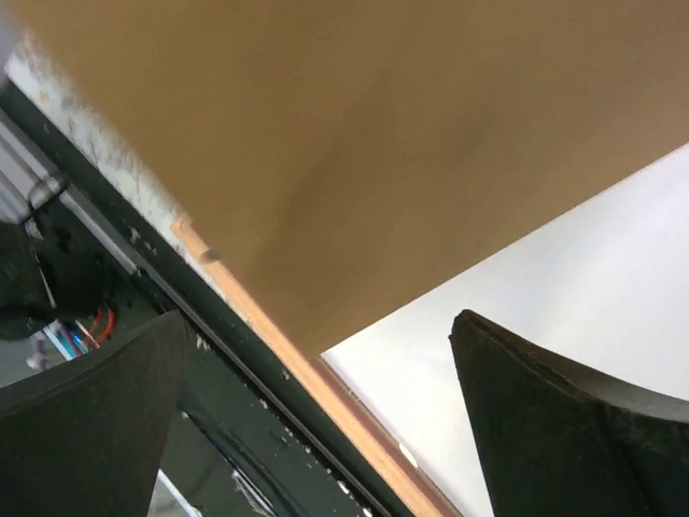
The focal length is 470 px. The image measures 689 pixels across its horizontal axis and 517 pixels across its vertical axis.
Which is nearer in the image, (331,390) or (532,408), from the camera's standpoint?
(532,408)

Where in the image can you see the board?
[397,141]

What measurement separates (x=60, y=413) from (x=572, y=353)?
1.010 ft

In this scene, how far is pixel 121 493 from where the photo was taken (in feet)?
0.321

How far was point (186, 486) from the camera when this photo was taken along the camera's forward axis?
1.302 ft

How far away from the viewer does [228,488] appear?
38.4 cm

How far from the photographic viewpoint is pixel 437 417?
13.16 inches

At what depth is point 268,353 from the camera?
0.381 meters

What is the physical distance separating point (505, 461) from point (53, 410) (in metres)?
0.095

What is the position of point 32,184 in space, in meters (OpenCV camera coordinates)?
(-0.326, -0.077, 0.467)

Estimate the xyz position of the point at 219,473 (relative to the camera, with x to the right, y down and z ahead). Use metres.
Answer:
(-0.107, 0.183, 0.387)

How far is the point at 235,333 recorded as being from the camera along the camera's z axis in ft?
1.283

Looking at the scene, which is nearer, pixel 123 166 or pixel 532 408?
pixel 532 408

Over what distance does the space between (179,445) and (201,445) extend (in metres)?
0.024

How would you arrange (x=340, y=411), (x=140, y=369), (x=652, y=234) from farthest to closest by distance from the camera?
(x=340, y=411)
(x=652, y=234)
(x=140, y=369)

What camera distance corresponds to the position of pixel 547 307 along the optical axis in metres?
0.315

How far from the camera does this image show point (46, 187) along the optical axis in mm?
461
